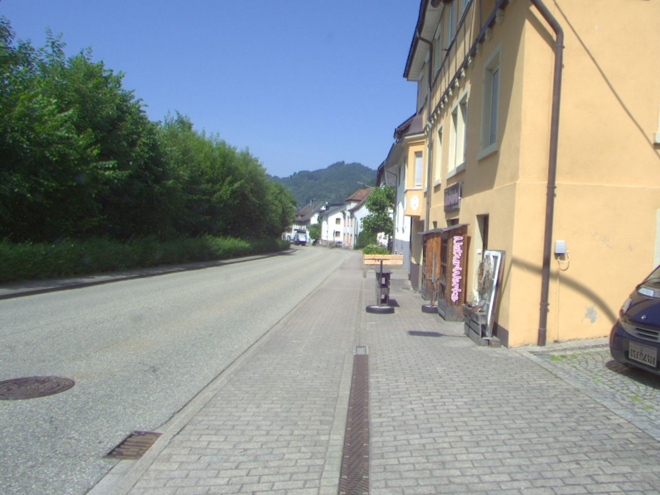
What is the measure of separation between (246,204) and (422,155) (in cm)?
2926

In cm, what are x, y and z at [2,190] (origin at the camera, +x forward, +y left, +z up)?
(1517, 983, 166)

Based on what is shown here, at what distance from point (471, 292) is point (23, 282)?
42.5ft

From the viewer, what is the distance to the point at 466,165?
33.5 ft

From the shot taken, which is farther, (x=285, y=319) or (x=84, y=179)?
(x=84, y=179)

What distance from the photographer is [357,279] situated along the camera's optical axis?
71.9ft

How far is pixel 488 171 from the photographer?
27.7 ft

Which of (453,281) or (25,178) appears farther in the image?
(25,178)

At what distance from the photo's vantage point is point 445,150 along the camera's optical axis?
13.2 meters

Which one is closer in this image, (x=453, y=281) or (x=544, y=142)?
(x=544, y=142)

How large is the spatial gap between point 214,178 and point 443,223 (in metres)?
31.2

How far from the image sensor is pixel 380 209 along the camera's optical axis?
40.7m

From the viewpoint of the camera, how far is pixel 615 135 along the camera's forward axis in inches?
254

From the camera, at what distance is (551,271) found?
6.46 meters

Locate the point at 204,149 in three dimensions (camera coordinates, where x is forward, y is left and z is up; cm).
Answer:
(3979, 1016, 773)

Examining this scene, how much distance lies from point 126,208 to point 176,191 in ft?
19.3

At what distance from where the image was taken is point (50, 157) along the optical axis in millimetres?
16357

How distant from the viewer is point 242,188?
41236mm

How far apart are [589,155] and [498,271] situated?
2.12m

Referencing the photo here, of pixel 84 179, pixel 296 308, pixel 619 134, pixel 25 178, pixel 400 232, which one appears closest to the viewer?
pixel 619 134

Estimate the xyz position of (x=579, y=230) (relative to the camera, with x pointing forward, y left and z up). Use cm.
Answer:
(649, -361, 23)

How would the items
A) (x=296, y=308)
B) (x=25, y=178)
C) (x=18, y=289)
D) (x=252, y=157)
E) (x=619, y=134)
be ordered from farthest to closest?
1. (x=252, y=157)
2. (x=25, y=178)
3. (x=18, y=289)
4. (x=296, y=308)
5. (x=619, y=134)

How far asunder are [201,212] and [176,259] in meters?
13.9
